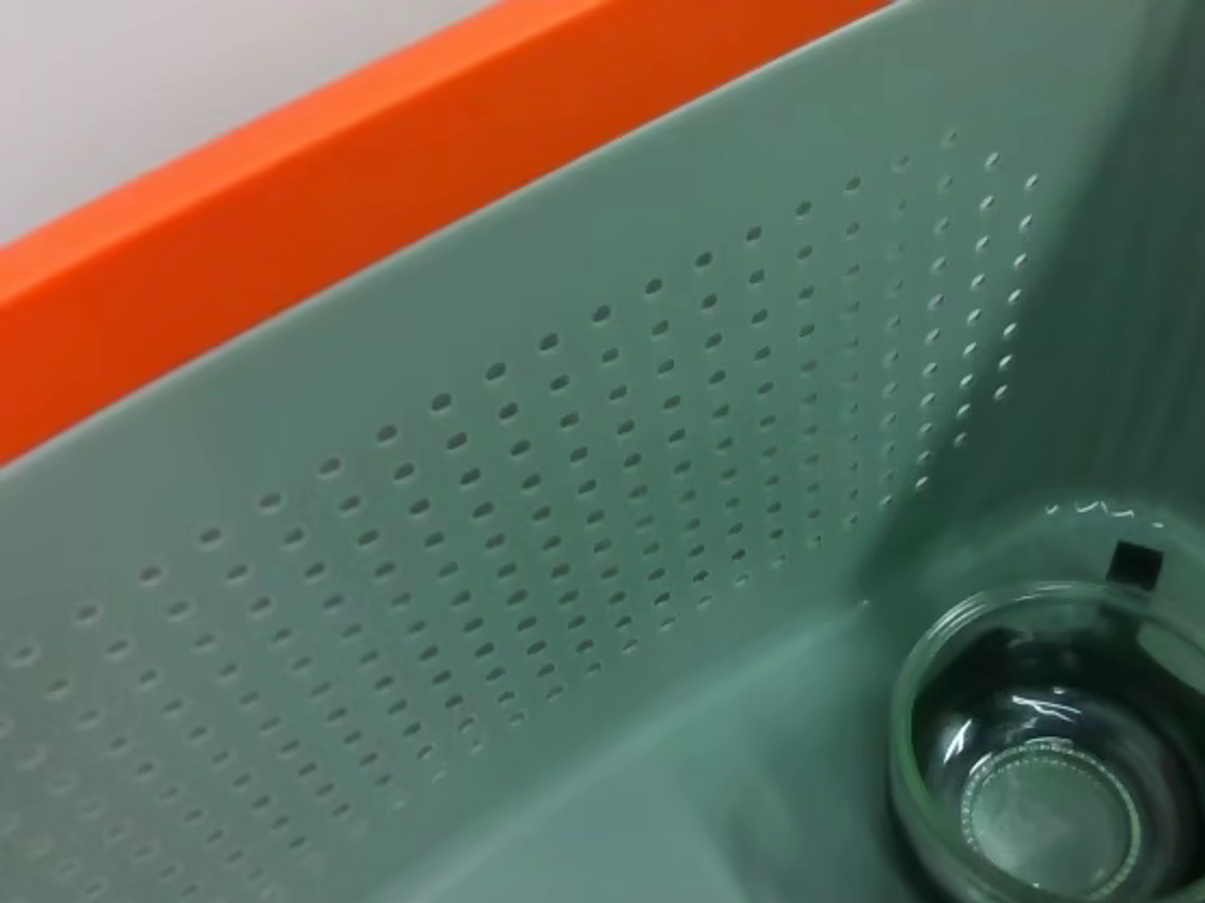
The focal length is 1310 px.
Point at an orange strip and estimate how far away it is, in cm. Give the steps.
Pixel: (325, 195)
Edge pixels: (360, 69), (442, 226)
Apparent size = √((442 - 360)² + (226 - 69)²) = 177 px
Actual size ≈ 2.3 cm
Distance from the camera = focal length × actual size / apparent size = 1310 × 2.3 / 177 = 17.0 cm
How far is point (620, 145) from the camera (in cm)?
19.2
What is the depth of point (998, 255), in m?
0.267
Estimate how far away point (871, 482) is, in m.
0.303
